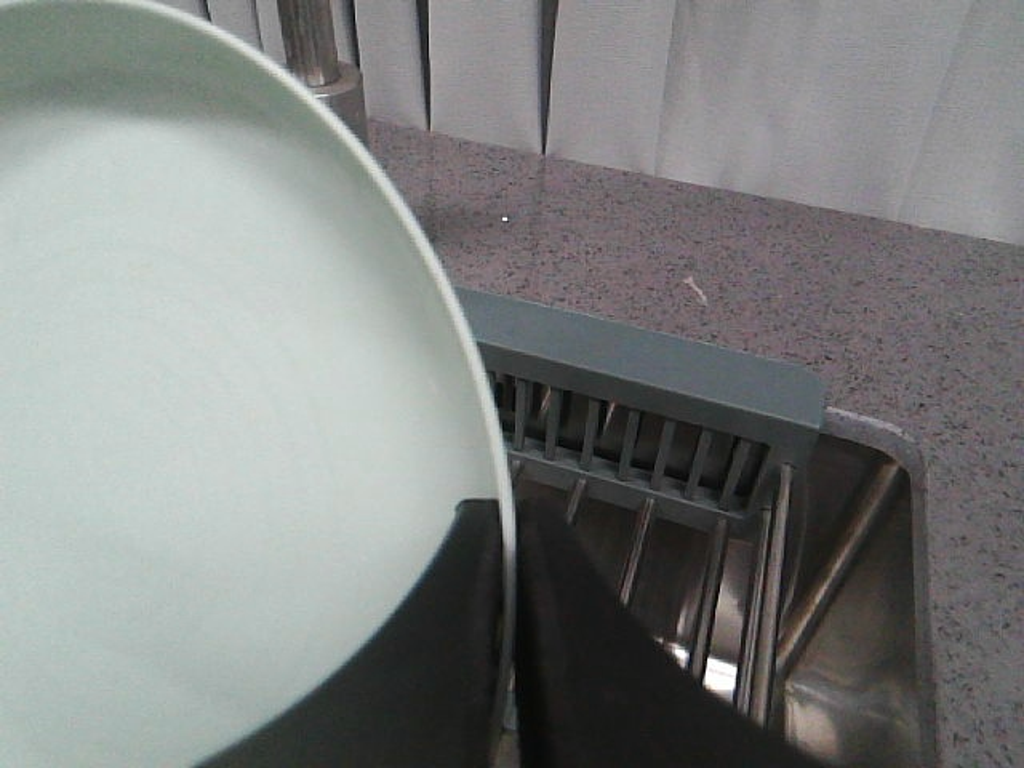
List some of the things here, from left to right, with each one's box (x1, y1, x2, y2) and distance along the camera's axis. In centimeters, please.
metal faucet: [277, 0, 366, 142], 34.5 cm
gray dish rack: [459, 291, 824, 723], 37.1 cm
metal sink: [461, 291, 934, 766], 33.5 cm

